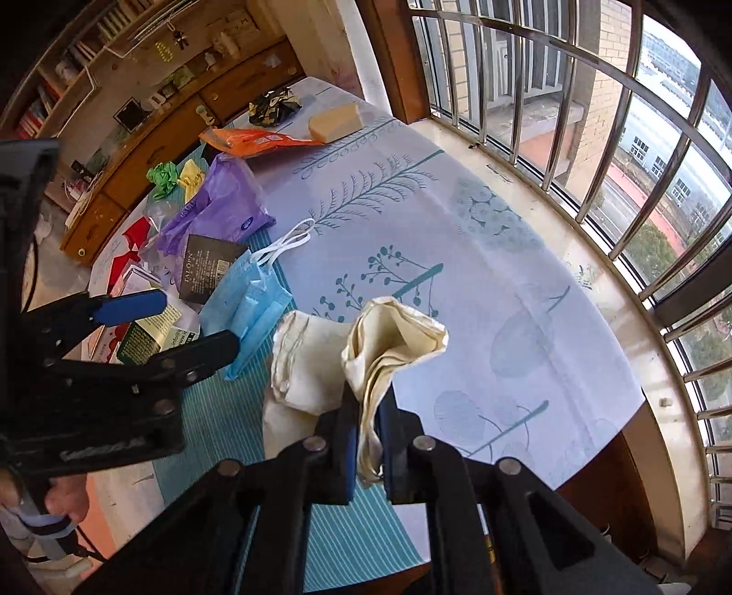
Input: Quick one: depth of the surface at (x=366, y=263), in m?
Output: The surface at (x=366, y=263) appears at a camera distance of 0.204 meters.
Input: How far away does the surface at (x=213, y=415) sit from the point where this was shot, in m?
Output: Relative to the camera, the surface at (x=213, y=415) sits at a depth of 0.196 meters.
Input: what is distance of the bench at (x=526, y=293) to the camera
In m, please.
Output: The depth of the bench at (x=526, y=293) is 0.165 meters.
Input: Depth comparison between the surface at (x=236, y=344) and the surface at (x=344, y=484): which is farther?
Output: Looking at the surface at (x=236, y=344) and the surface at (x=344, y=484), the one further back is the surface at (x=236, y=344).
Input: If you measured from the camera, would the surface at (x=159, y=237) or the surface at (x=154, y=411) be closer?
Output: Checking the surface at (x=159, y=237) against the surface at (x=154, y=411), the one with less depth is the surface at (x=154, y=411).
